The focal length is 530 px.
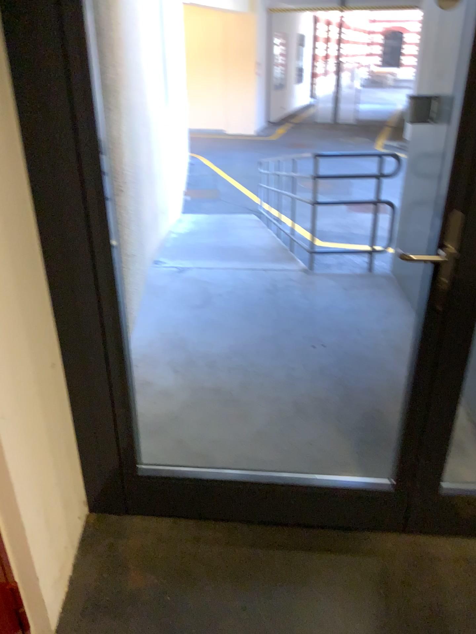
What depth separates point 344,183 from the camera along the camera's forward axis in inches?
145

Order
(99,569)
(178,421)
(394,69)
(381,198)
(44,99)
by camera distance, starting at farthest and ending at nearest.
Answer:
(381,198) > (394,69) > (178,421) > (99,569) > (44,99)

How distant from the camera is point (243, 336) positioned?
3.12m

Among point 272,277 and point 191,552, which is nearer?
point 191,552

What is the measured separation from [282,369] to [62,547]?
1.45 meters

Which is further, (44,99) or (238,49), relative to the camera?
(238,49)

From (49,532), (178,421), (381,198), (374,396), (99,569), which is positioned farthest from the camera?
(381,198)

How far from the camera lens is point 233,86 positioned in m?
2.94

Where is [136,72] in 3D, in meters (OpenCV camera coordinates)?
(-0.48, -1.13, 2.51)

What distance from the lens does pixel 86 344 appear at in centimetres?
163

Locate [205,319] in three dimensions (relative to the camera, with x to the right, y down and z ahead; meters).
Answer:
(-0.20, 0.06, 3.32)

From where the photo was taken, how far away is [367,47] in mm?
3305

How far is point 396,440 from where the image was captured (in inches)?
68.8

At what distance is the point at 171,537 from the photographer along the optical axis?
1.84 metres

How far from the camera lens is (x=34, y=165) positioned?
1402 millimetres

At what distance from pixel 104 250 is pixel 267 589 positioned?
3.84 feet

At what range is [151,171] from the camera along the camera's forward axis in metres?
2.66

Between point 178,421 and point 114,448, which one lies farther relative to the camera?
point 178,421

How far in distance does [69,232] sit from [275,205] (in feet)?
8.20

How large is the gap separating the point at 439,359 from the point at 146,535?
116 centimetres

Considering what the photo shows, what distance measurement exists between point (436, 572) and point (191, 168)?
2840 millimetres

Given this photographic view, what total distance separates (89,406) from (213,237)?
2.27 meters

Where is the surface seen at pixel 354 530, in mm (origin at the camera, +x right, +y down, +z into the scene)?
(417, 781, 1870)
